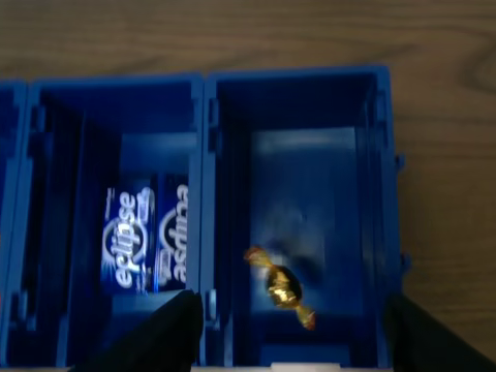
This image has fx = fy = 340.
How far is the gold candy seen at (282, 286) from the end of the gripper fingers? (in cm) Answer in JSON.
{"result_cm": 11}
